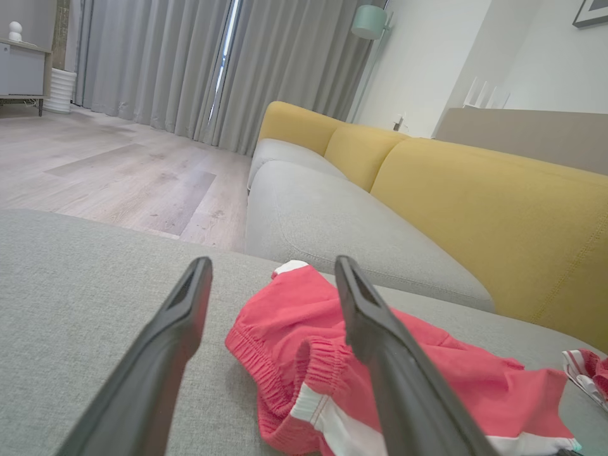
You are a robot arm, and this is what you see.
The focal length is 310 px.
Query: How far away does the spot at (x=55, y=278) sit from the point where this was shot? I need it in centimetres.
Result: 25.1 cm
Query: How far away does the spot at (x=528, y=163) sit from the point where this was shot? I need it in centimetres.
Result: 93.5 cm
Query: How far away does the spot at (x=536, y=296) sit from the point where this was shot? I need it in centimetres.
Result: 73.9 cm
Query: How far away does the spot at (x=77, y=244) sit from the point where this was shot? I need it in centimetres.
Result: 31.8 cm
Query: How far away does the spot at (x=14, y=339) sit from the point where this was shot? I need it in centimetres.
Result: 18.3 cm
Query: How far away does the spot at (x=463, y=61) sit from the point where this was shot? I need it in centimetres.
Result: 179.1 cm
